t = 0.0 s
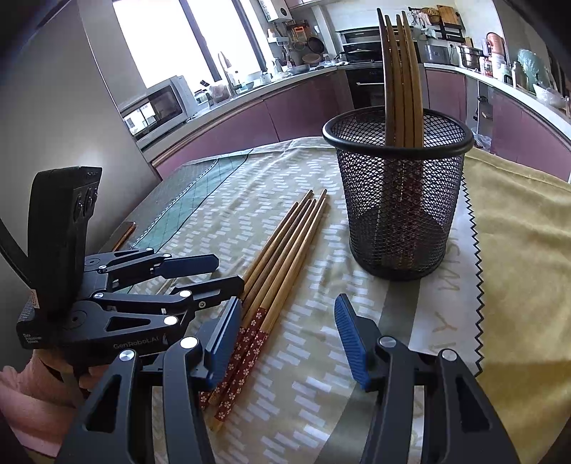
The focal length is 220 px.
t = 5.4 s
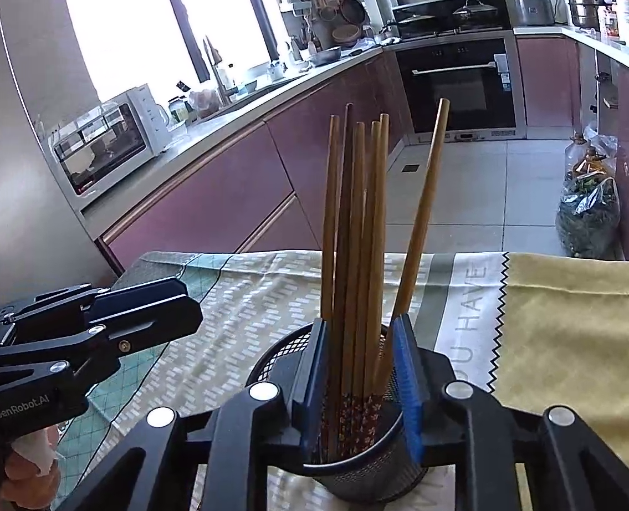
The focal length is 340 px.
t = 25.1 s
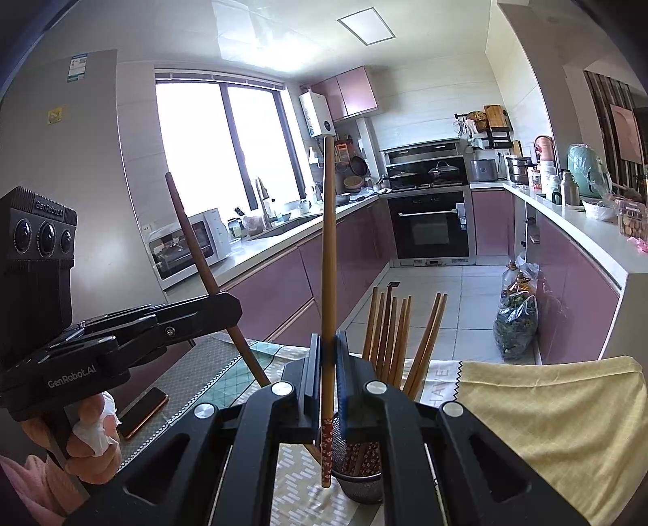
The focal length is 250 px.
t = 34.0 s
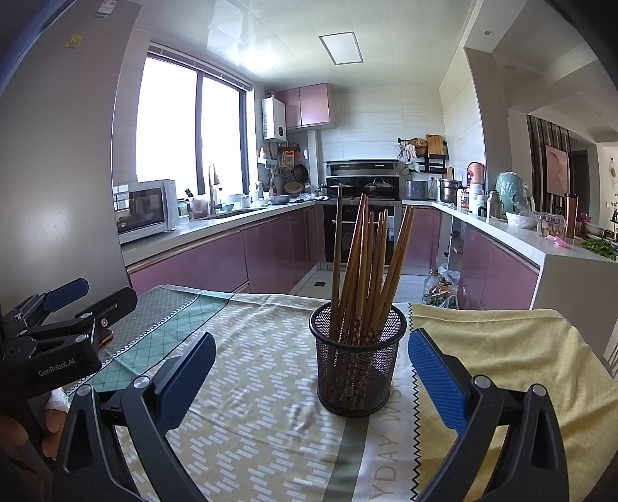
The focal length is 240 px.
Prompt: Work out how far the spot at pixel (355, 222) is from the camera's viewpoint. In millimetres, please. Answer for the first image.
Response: about 137 mm

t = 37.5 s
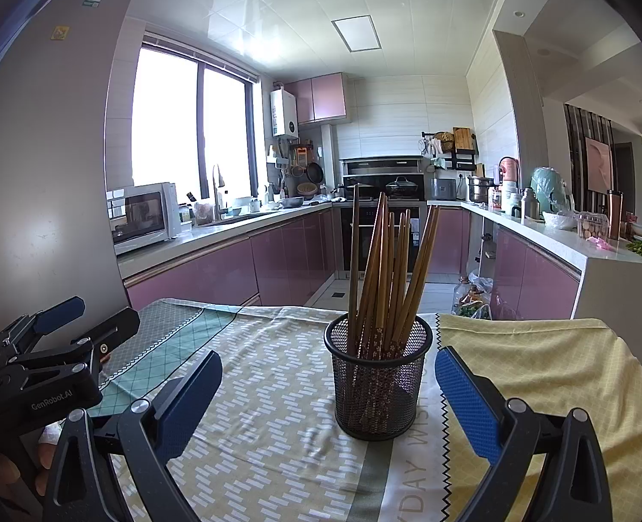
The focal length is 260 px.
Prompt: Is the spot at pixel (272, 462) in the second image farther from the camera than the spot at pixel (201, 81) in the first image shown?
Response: nope

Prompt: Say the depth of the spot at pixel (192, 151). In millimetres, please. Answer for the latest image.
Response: about 1687 mm

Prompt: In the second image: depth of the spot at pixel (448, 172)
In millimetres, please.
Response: about 1927 mm

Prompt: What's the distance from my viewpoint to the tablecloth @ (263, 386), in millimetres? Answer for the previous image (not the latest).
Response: about 252 mm

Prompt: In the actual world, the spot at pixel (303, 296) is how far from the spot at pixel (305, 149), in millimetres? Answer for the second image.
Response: about 1145 mm

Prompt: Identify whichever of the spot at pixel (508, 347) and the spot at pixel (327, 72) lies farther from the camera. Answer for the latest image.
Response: the spot at pixel (327, 72)

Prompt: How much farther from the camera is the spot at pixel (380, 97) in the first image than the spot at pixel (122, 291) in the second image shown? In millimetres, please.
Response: 1537 mm

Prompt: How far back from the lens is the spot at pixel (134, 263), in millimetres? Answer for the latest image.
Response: about 676 mm

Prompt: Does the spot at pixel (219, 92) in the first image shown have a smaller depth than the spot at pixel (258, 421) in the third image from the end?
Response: nope

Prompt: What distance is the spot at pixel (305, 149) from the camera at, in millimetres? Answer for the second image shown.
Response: about 1395 mm

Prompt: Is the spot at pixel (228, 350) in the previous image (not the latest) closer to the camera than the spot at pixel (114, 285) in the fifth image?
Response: yep

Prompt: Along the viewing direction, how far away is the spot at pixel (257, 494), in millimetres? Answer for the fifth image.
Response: about 142 mm

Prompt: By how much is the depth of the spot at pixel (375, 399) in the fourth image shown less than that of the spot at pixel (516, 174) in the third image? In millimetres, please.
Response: 1166 mm

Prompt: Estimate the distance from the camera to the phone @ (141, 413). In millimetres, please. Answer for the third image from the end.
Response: about 360 mm

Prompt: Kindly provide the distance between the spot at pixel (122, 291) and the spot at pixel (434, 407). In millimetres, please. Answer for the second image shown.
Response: about 161 mm

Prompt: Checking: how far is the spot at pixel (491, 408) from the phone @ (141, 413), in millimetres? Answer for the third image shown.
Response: about 623 mm

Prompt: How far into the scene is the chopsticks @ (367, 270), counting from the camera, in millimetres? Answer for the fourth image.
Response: about 249 mm

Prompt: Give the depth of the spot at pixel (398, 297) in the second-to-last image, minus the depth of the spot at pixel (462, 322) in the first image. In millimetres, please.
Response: 1881 mm

